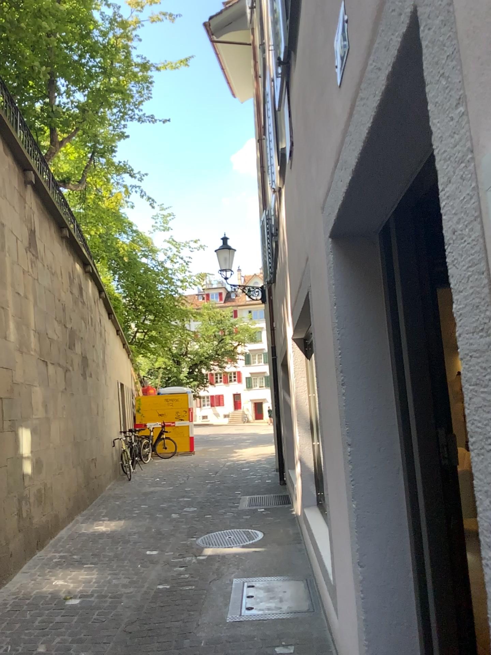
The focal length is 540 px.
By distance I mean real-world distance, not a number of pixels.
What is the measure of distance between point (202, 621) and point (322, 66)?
11.1 feet

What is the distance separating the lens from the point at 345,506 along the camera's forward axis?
84.6 inches

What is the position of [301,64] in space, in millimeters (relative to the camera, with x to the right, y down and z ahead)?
(282, -1335, 2779)

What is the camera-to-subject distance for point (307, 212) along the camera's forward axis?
11.1 ft

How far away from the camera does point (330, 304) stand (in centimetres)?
228

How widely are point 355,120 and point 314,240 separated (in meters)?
1.76

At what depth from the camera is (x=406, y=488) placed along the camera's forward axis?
2.07 m

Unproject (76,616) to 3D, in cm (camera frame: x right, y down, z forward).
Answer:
(-120, 205, 384)

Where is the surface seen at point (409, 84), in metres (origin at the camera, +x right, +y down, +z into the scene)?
(0.36, -0.53, 1.20)

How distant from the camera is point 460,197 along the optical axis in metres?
0.81

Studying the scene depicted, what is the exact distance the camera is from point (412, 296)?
202 centimetres

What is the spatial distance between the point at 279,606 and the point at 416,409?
2.50m

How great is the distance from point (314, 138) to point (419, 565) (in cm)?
193

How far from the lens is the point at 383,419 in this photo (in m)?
2.17

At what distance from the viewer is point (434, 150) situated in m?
0.89

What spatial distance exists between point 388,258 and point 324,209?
1.08ft

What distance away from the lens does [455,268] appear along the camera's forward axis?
829mm

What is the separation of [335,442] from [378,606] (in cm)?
63
